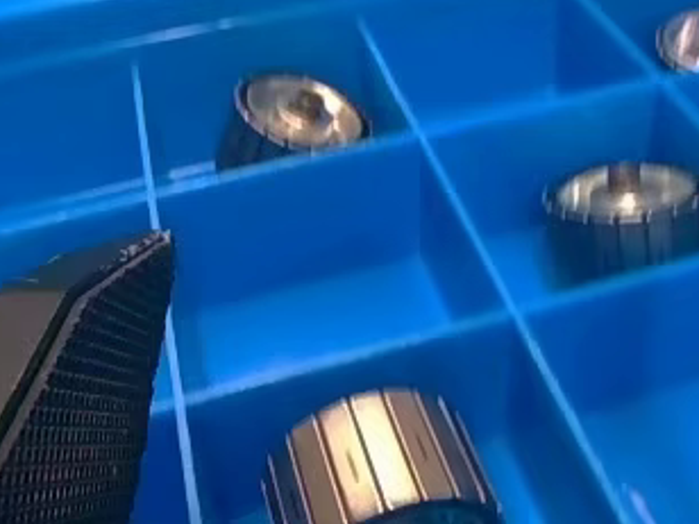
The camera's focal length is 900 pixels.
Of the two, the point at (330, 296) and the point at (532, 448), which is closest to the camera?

Checking the point at (330, 296) against the point at (532, 448), the one with less depth is the point at (532, 448).

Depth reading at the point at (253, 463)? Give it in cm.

The camera depth at the point at (253, 463) is 15.7cm.

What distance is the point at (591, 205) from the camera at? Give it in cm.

Measured from the camera, the point at (591, 205) is 18.7cm away.

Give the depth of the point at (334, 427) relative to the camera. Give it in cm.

From the viewpoint of this photo, the point at (334, 427) is 14.6cm away.

